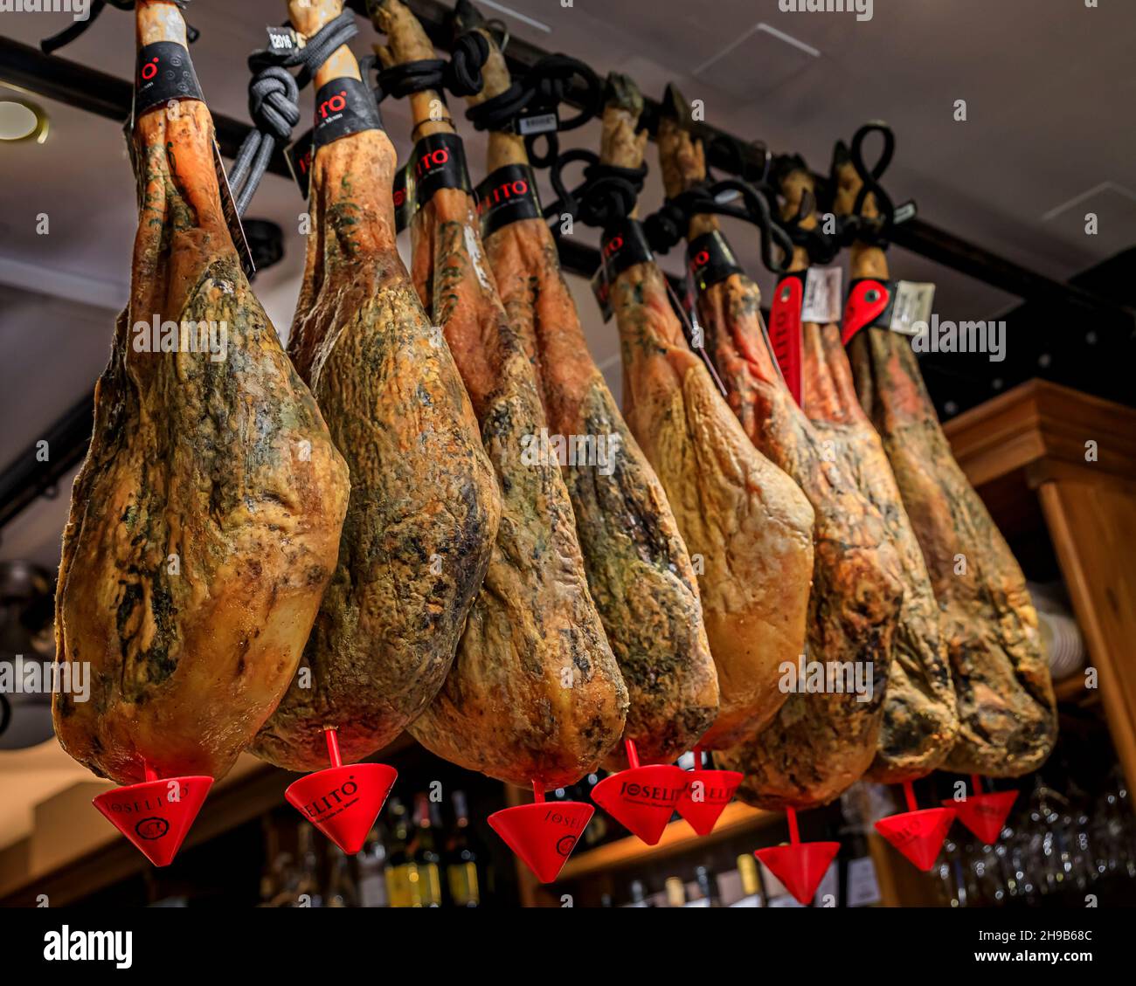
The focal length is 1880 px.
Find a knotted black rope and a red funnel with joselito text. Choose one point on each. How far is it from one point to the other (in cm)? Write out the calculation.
Knotted black rope: at (280, 101), depth ~ 174.3 cm
Red funnel with joselito text: at (342, 797), depth ~ 157.4 cm
Difference in the image plane ~ 62.5 cm
Depth difference = 174.3 - 157.4 = 16.9 cm
Total distance = sqrt(difference in the image plane**2 + depth difference**2) = sqrt(62.5**2 + 16.9**2) = 64.7 cm
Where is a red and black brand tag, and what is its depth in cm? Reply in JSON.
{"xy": [788, 329], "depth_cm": 220.8}
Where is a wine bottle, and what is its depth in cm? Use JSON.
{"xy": [461, 858], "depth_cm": 396.6}
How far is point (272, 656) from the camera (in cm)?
154.8
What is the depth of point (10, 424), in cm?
316.3
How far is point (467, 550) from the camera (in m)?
1.635
